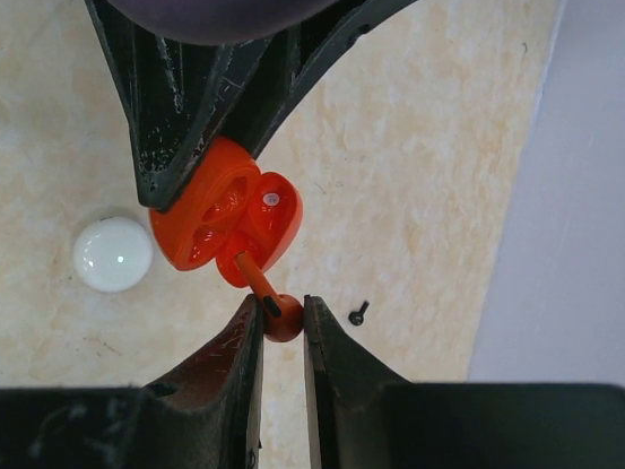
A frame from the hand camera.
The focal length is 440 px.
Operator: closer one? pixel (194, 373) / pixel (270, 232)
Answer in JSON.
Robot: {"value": "pixel (194, 373)"}
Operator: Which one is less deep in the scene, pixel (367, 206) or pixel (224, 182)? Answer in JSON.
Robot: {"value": "pixel (224, 182)"}
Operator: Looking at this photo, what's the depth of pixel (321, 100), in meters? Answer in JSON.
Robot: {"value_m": 0.384}
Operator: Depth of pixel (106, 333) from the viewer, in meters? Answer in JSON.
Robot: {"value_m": 0.304}
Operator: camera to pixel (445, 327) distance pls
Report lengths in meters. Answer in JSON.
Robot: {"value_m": 0.660}
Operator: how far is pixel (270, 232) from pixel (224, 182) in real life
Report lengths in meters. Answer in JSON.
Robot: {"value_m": 0.027}
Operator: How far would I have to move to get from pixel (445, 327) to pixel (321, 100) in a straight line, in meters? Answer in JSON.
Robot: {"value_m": 0.420}
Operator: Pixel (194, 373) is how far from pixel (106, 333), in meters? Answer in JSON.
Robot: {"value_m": 0.258}
